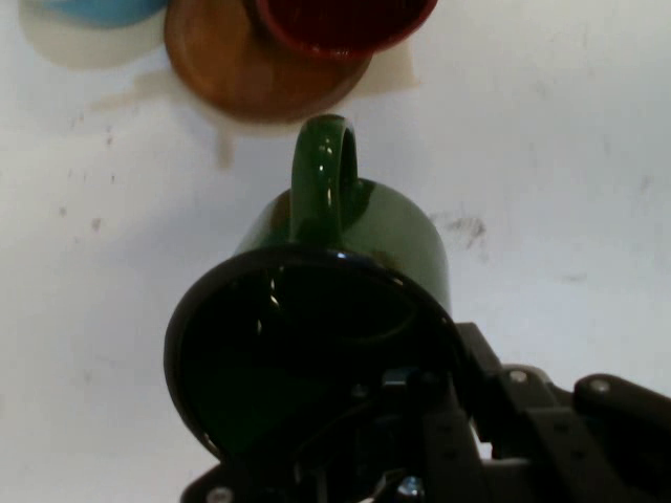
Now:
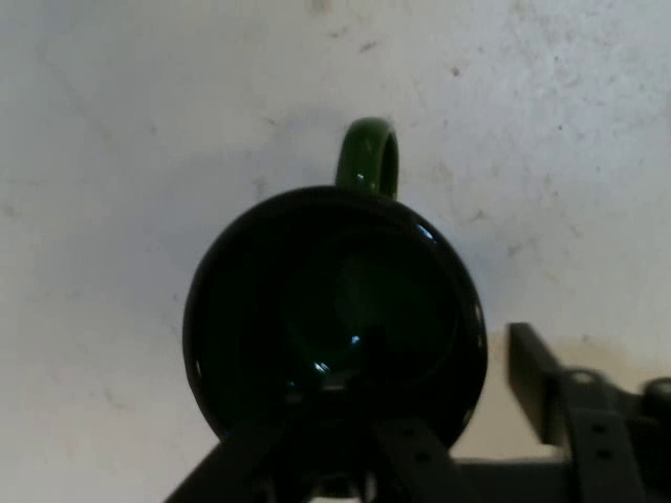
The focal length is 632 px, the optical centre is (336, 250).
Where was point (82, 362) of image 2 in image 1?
out of view
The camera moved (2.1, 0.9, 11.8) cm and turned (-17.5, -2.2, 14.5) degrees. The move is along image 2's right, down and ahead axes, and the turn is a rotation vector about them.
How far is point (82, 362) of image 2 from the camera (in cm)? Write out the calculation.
In image 1: out of view, so can't triangulate
Depth ≈ 28.6 cm
